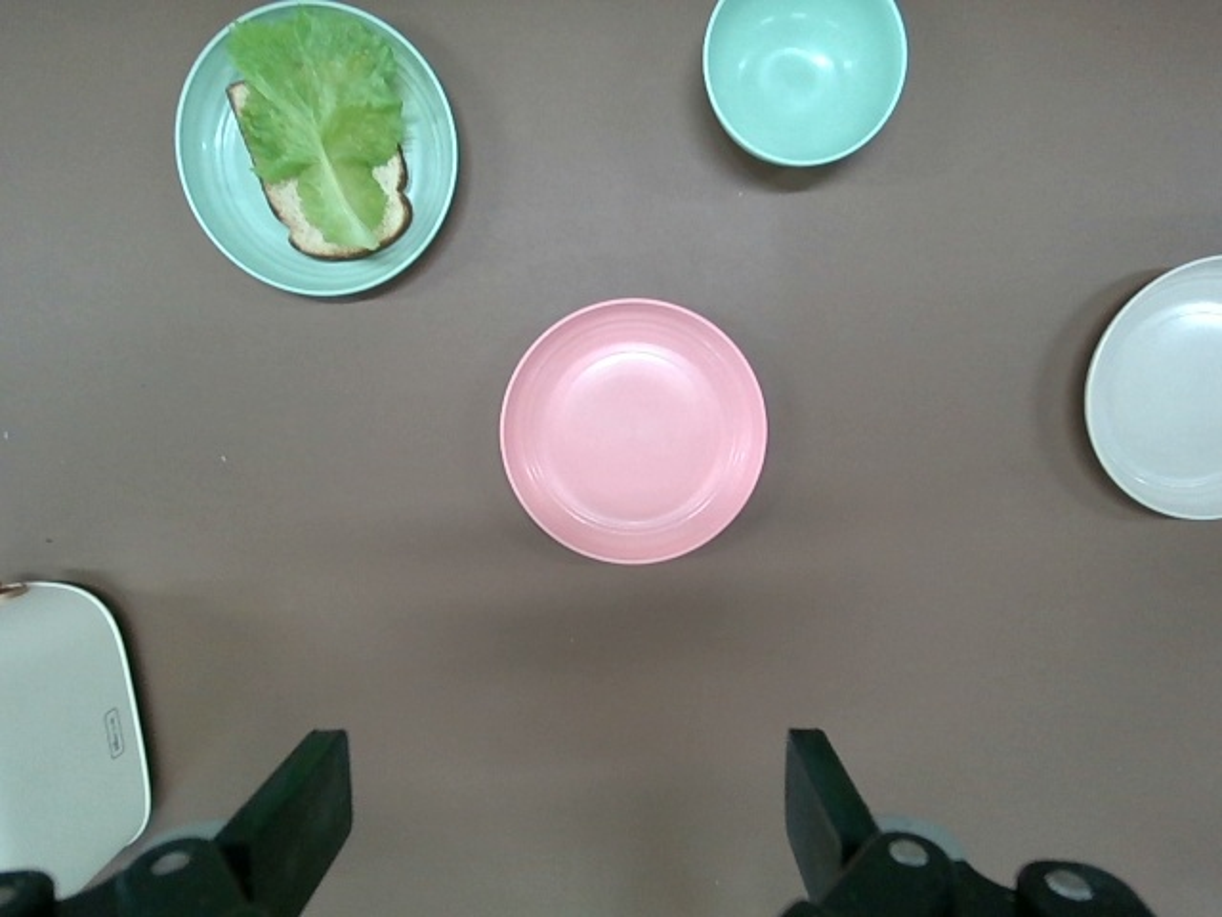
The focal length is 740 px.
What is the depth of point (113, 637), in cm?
57.7
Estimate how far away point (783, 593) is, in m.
0.589
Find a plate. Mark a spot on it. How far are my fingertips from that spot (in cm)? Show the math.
Where the fingertips would meet: pixel (570, 746), depth ≈ 16.4 cm
Plate: pixel (634, 421), depth ≈ 56.6 cm
Ahead = object depth - fingertip depth = 56.6 - 16.4 = 40.2 cm
Right of the fingertips ≈ 2.4 cm
Down from the fingertips ≈ -9.7 cm
Straight-line distance = √(ahead² + right² + down²) = √(40.2² + 2.4² + (-9.7)²) = 41.4 cm
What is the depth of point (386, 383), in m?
0.566
